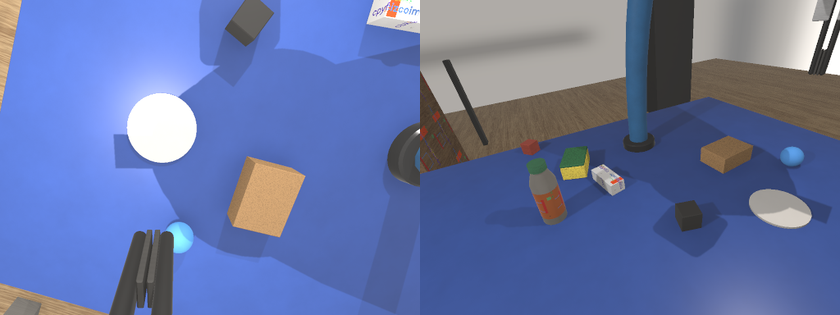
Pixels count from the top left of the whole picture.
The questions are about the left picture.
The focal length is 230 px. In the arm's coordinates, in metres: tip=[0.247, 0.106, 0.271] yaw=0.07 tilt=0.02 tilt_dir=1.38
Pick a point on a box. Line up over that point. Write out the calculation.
Box: pixel (265, 196)
Spot straight below the gripper: (168, 146)
Gap right in the picture ≈ 0.126 m
Gap up in the picture ≈ -0.059 m
Picture right, in the arm's axes = (cos(yaw), sin(yaw)) = (cos(0.07), sin(0.07)) = (0.998, 0.070)
Picture up, in the arm's axes = (-sin(yaw), cos(yaw)) = (-0.070, 0.998)
Move = gap right × picture right + gap up × picture up = 0.126 × (0.998, 0.070) + (-0.059) × (-0.070, 0.998) = (0.130, -0.050) m
Target = tip + move = (0.247, 0.106) + (0.130, -0.050) = (0.377, 0.056) m
Length of the move = √(0.130² + (-0.050)²) = 0.139 m
Already lined up (within 0.02 m)? 0.139 ≥ 0.02, so no
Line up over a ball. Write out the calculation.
Ball: pixel (181, 236)
Spot straight below the gripper: (168, 146)
Gap right in the picture ≈ 0.019 m
Gap up in the picture ≈ -0.117 m
Picture right, in the arm's axes = (cos(yaw), sin(yaw)) = (cos(0.07), sin(0.07)) = (0.998, 0.070)
Picture up, in the arm's axes = (-sin(yaw), cos(yaw)) = (-0.070, 0.998)
Move = gap right × picture right + gap up × picture up = 0.019 × (0.998, 0.070) + (-0.117) × (-0.070, 0.998) = (0.027, -0.115) m
Target = tip + move = (0.247, 0.106) + (0.027, -0.115) = (0.274, -0.009) m
Length of the move = √(0.027² + (-0.115)²) = 0.118 m
Already lined up (within 0.02 m)? 0.118 ≥ 0.02, so no
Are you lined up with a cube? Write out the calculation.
Cube: pixel (249, 21)
Spot straight below the gripper: (168, 146)
Gap right in the picture ≈ 0.090 m
Gap up in the picture ≈ 0.147 m
Picture right, in the arm's axes = (cos(yaw), sin(yaw)) = (cos(0.07), sin(0.07)) = (0.998, 0.070)
Picture up, in the arm's axes = (-sin(yaw), cos(yaw)) = (-0.070, 0.998)
Move = gap right × picture right + gap up × picture up = 0.090 × (0.998, 0.070) + 0.147 × (-0.070, 0.998) = (0.080, 0.153) m
Target = tip + move = (0.247, 0.106) + (0.080, 0.153) = (0.327, 0.259) m
Length of the move = √(0.080² + 0.153²) = 0.173 m
Lined up (within 0.02 m)? 0.173 ≥ 0.02, so no
